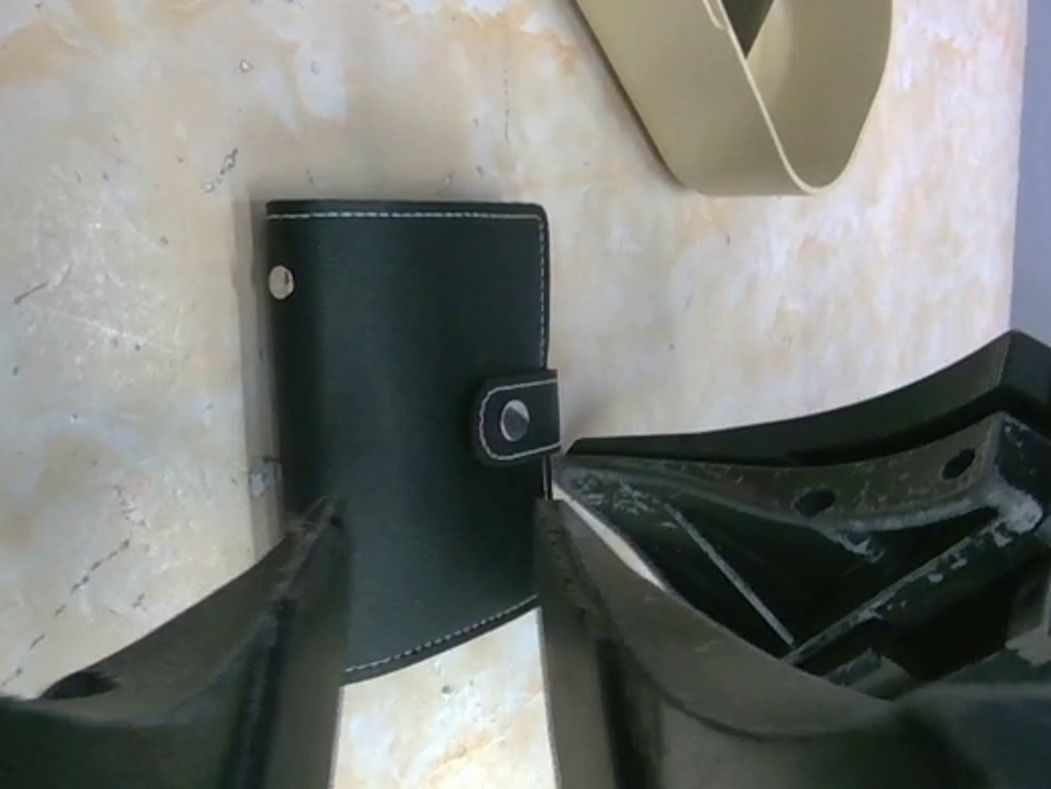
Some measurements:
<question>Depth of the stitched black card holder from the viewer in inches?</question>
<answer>7.4</answer>
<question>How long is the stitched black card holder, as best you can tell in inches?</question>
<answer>4.1</answer>
